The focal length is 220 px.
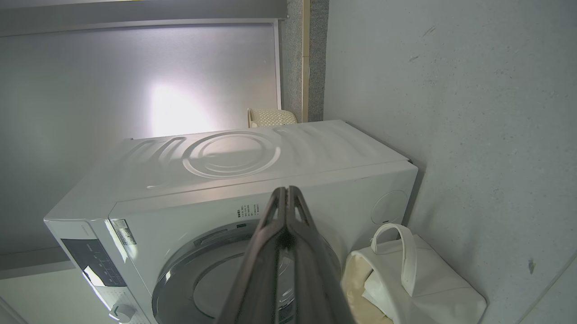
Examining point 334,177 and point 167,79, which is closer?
point 334,177

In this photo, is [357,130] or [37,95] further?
[37,95]

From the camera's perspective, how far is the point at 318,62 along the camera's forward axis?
1.051 metres

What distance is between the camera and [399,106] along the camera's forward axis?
0.645 metres

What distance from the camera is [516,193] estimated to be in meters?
0.374

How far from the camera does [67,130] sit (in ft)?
3.661

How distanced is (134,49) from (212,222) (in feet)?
3.536

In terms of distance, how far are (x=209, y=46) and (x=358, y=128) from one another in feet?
2.919

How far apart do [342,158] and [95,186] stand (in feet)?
1.950

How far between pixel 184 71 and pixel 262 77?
0.426 meters

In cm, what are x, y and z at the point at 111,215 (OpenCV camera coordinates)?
(-33.4, 10.3, 41.8)

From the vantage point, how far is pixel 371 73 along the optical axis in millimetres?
748

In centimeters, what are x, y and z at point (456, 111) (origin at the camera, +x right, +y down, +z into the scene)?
(37.7, -11.1, 47.3)

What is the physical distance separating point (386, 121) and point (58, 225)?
2.763 feet

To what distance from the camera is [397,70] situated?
2.081ft

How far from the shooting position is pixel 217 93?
4.155 feet

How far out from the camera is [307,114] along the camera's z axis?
3.749ft

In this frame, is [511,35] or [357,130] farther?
[357,130]

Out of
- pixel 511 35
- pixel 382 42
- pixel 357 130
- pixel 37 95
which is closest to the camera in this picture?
pixel 511 35

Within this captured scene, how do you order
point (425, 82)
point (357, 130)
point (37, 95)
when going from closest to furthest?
point (425, 82), point (357, 130), point (37, 95)

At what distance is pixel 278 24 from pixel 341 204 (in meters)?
1.092

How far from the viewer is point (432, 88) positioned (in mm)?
527

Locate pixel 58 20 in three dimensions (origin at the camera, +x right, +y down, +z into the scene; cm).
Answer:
(-97.5, -61.1, 88.6)
